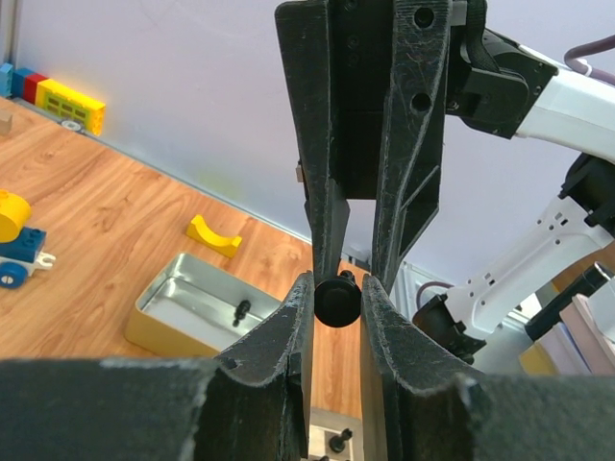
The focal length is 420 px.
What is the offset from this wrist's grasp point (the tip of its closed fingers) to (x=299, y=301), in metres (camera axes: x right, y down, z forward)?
(-0.014, 0.001, -0.034)

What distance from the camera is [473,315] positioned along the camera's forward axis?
49.3 centimetres

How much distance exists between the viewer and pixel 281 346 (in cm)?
8.4

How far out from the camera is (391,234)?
16.1 centimetres

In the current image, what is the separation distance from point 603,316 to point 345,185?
663 millimetres

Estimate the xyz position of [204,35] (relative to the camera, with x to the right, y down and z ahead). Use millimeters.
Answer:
(-163, -311, 676)

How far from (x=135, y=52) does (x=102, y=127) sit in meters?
0.16

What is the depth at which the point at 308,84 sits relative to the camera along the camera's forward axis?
0.572 ft

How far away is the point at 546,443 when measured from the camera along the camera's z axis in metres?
0.03

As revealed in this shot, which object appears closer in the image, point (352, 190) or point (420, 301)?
point (352, 190)

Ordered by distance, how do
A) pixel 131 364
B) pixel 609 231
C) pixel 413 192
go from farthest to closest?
pixel 609 231, pixel 413 192, pixel 131 364

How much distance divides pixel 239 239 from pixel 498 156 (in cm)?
47.5

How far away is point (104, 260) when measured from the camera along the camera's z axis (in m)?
0.53

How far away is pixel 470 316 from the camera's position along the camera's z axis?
0.49 metres

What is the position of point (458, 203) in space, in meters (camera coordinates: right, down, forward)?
(0.293, -0.053, 0.782)

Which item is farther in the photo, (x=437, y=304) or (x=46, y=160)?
(x=46, y=160)

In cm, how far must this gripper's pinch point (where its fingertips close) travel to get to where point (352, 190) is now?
8.3

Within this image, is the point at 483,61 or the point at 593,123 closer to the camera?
the point at 483,61

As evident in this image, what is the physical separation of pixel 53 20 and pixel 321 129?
72.3 cm

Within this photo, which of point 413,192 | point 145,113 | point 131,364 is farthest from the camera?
point 145,113

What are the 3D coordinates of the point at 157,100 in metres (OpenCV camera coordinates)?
(-0.259, -0.226, 0.745)

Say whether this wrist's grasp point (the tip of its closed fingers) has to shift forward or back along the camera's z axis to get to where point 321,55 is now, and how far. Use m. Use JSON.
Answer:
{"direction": "forward", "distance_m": 0.022}

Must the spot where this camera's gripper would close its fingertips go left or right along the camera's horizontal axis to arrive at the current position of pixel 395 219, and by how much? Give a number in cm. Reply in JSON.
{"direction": "right", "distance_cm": 2.3}

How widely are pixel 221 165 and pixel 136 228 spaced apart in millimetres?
246

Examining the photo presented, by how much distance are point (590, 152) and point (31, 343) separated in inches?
21.65

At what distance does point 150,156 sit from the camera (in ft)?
2.64

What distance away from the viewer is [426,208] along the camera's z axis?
0.674ft
